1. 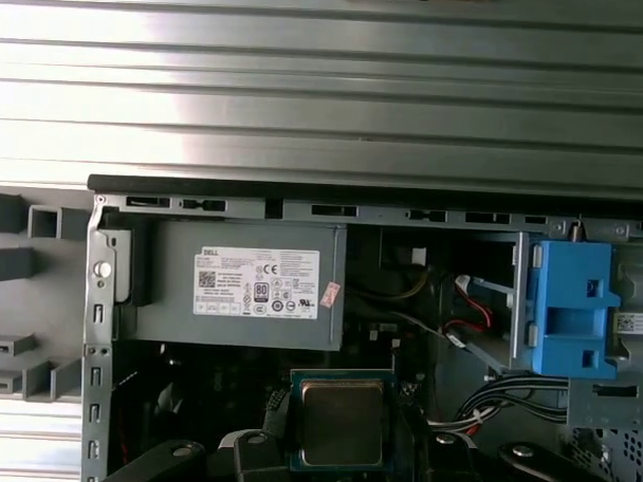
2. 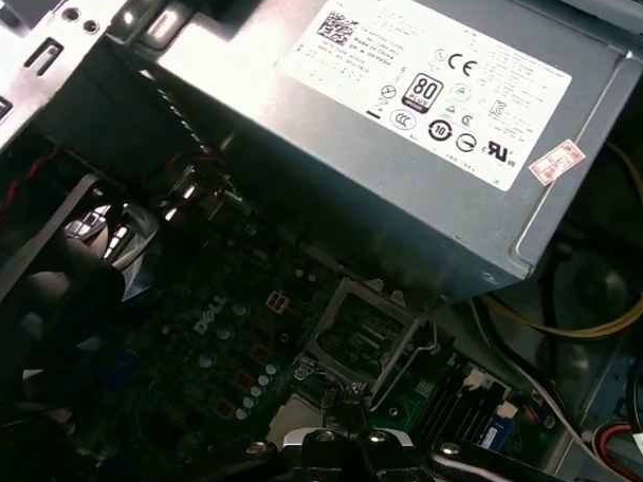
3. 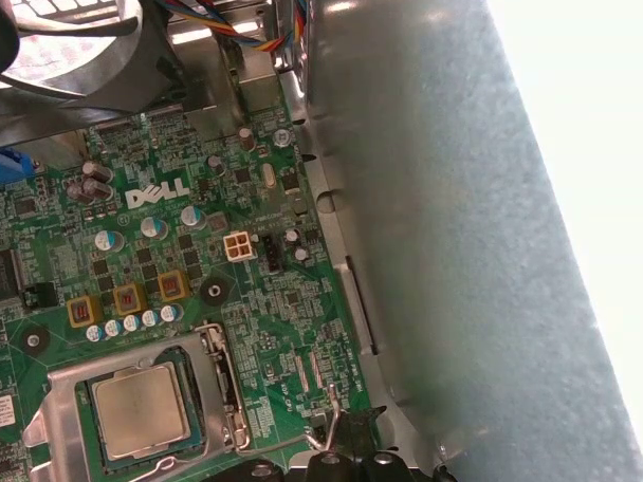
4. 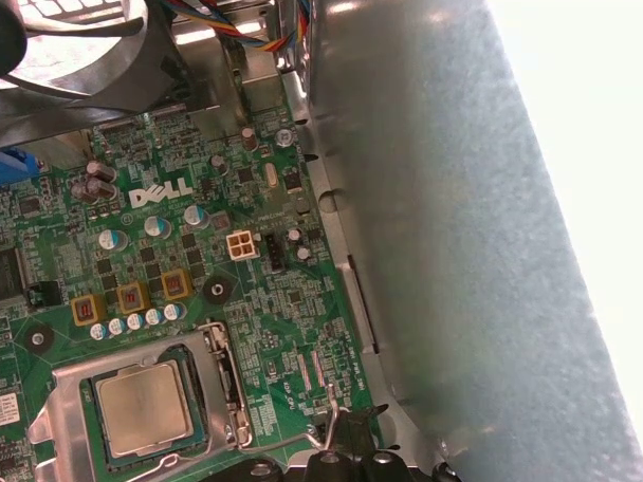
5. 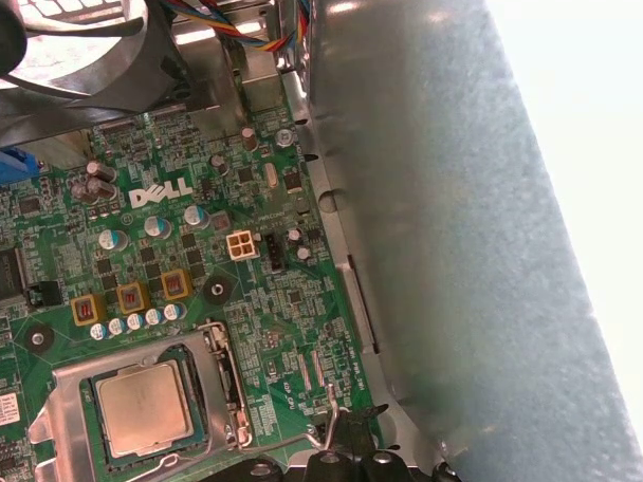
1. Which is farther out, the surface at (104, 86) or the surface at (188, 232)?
The surface at (188, 232) is further.
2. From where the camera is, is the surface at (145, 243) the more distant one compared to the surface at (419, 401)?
Yes
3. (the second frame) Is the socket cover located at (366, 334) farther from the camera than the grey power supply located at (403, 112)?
Yes
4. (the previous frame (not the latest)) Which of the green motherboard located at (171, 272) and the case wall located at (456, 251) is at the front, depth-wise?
The case wall is closest.
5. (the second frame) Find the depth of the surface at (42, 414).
That's 9.1 inches.
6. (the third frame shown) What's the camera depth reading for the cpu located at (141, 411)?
It's roughly 6.3 inches from the lens.
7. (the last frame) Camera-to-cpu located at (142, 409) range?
Close to 6.3 inches.
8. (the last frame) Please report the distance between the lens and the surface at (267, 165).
Estimated at 7.0 inches.
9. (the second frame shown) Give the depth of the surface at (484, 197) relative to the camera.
Maybe 4.6 inches.
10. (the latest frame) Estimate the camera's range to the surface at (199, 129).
Roughly 6.5 inches from the viewpoint.
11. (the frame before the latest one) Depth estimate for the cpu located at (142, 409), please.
It's about 6.3 inches away.
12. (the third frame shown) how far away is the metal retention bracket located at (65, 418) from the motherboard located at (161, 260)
About 2.7 inches.
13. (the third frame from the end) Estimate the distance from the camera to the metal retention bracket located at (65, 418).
The camera is 6.1 inches from the metal retention bracket located at (65, 418).
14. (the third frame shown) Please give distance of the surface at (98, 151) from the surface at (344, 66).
About 4.9 inches, straight-line.
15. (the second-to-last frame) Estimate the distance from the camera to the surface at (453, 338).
It's 3.0 inches away.
